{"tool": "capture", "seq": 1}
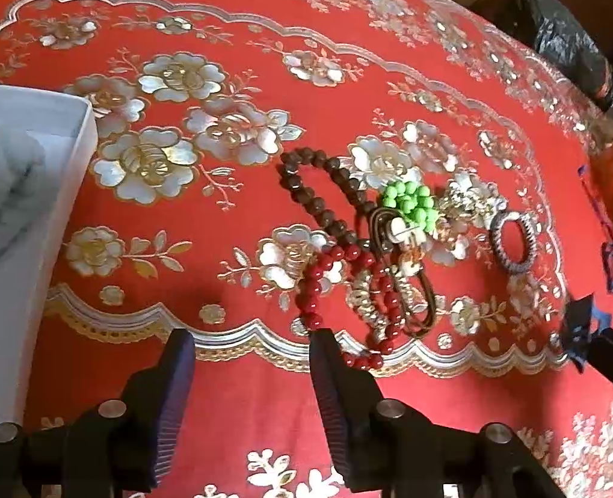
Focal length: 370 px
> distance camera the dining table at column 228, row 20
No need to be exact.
Approx. 27 centimetres.
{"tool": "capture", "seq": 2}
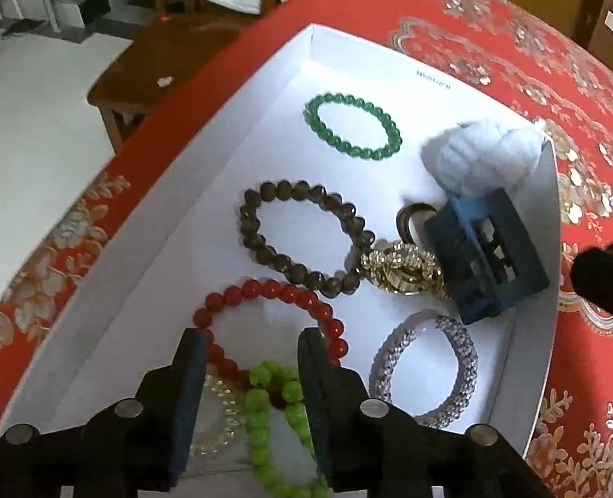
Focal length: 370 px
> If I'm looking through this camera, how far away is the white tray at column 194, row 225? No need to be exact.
Approx. 19 centimetres.
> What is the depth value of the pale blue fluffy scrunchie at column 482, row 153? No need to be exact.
Approx. 20 centimetres.
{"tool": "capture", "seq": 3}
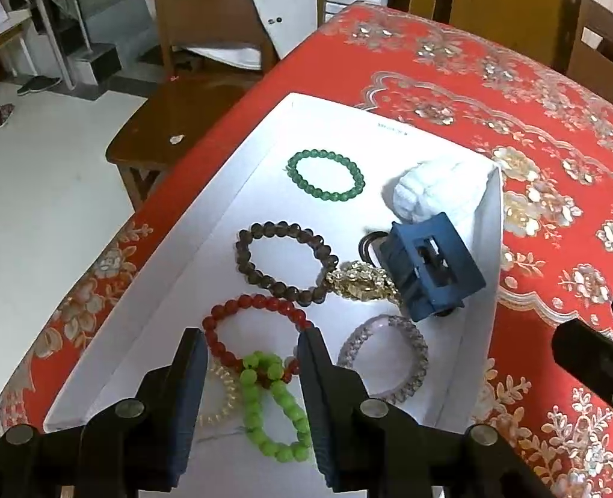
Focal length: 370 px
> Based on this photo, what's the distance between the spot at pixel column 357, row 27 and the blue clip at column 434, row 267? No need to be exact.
Approx. 46 centimetres.
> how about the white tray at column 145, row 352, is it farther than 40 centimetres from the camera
No.
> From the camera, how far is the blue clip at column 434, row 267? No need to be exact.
Approx. 23 centimetres.
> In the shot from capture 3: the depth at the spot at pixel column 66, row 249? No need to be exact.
Approx. 110 centimetres.
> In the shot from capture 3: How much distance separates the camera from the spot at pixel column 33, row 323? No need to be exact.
Approx. 94 centimetres.
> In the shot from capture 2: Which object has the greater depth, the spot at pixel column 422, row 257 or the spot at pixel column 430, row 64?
The spot at pixel column 430, row 64.
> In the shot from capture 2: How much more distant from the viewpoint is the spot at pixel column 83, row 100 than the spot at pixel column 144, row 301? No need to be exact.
Approx. 104 centimetres.
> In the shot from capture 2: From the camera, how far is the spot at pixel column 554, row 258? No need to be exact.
Approx. 19 centimetres.
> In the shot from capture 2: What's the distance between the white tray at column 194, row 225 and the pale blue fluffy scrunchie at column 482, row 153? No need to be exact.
Approx. 18 centimetres.
